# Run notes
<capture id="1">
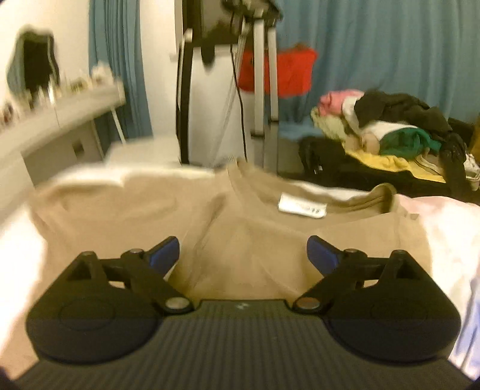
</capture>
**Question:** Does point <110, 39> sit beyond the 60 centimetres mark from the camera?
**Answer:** yes

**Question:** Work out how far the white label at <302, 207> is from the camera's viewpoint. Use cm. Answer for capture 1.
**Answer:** roughly 23 centimetres

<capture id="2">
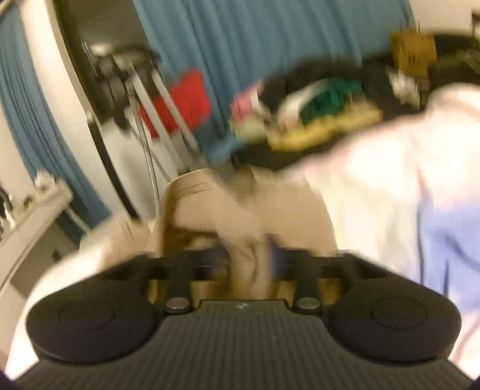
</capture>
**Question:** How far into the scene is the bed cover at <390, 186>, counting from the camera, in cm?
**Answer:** roughly 18 centimetres

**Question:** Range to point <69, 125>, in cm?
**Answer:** roughly 122 centimetres

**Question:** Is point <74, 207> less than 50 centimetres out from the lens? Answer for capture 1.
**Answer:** yes

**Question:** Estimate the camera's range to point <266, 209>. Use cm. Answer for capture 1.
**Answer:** roughly 22 centimetres

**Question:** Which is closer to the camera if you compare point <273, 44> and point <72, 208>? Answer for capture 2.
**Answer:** point <273, 44>

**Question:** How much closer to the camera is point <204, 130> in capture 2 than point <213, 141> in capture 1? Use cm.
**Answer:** 33 centimetres

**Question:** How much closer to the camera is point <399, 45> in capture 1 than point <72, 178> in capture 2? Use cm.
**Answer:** 52 centimetres

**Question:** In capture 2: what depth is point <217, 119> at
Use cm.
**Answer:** roughly 116 centimetres

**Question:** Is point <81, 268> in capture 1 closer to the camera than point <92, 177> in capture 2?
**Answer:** yes

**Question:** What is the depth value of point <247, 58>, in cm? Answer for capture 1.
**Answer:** roughly 72 centimetres

